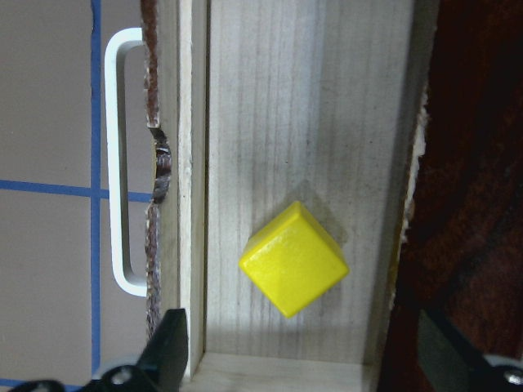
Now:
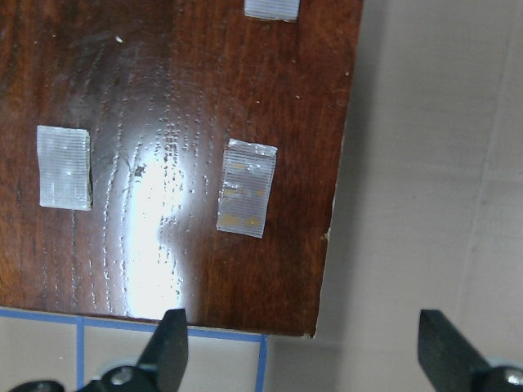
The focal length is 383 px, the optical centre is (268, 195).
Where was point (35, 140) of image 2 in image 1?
out of view
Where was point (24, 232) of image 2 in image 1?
out of view
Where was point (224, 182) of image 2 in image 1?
out of view
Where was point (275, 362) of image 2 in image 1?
out of view
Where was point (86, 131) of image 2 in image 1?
out of view
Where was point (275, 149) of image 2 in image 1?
out of view
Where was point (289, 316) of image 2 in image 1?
out of view
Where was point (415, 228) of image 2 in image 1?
out of view
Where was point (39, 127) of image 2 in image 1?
out of view
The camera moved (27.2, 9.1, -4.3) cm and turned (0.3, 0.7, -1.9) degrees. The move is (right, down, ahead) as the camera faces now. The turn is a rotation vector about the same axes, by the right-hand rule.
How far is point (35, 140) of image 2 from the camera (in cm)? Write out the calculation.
Match in image 1: out of view, so can't triangulate
Depth by eye ~ 23.5 cm
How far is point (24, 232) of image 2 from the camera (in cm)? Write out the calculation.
Match in image 1: out of view, so can't triangulate
Depth by eye ~ 24.3 cm
